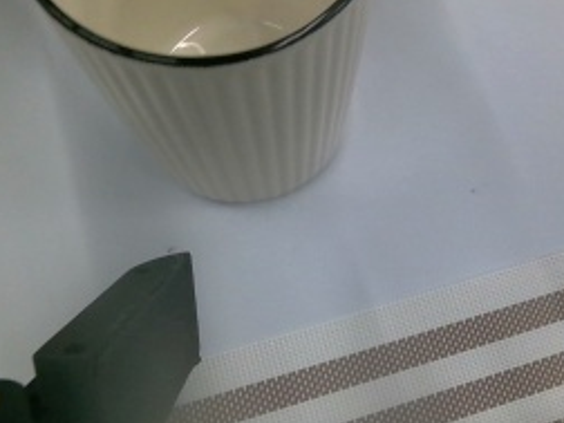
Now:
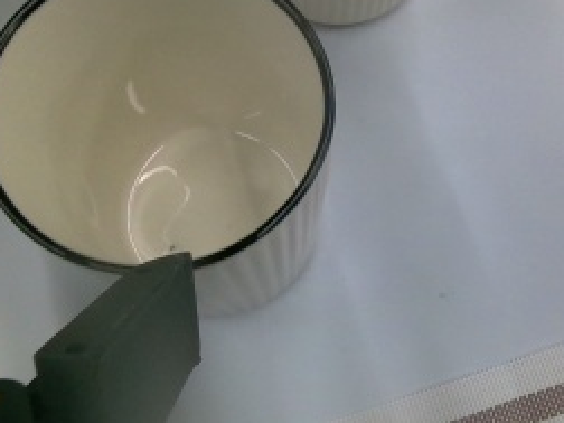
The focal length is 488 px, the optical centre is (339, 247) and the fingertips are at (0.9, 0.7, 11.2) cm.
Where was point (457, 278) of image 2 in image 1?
[481, 178]
